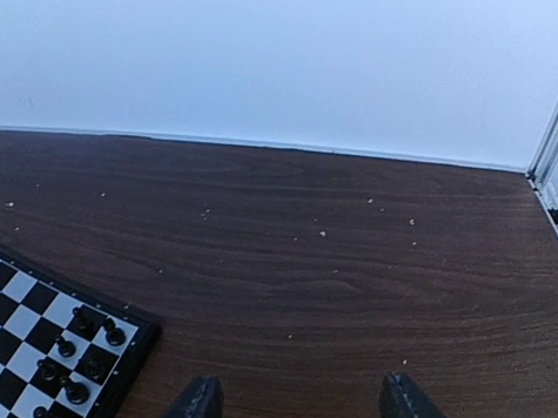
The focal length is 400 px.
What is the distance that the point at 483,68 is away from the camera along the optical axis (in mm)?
487

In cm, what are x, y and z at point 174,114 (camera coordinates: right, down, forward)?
(-16.1, -14.3, 58.6)

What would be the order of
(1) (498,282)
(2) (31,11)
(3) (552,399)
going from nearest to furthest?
(3) (552,399)
(1) (498,282)
(2) (31,11)

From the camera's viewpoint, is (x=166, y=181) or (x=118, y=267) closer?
(x=118, y=267)

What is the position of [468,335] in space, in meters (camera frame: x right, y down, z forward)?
(0.184, 0.127, 0.350)

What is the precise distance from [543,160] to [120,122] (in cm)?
69.6

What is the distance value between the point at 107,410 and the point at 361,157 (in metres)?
0.45

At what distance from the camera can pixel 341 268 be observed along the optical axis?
41.2 cm

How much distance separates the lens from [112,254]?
0.41 m

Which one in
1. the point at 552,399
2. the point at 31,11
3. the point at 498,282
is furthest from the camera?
the point at 31,11

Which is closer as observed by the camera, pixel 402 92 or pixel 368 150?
pixel 402 92

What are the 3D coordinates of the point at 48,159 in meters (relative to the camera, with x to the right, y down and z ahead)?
(-0.350, -0.070, 0.534)

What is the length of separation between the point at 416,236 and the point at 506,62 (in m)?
0.29

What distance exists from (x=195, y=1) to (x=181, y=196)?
257 millimetres

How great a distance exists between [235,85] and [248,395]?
16.05 inches

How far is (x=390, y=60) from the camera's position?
499 mm

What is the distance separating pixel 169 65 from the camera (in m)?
0.53

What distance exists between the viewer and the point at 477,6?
1.413 ft

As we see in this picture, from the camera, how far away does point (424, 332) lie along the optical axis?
0.35 m

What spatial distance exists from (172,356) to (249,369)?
2.74 inches

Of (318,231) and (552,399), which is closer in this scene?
(552,399)

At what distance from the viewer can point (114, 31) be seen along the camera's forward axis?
50.2 centimetres

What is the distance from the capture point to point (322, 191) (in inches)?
19.77
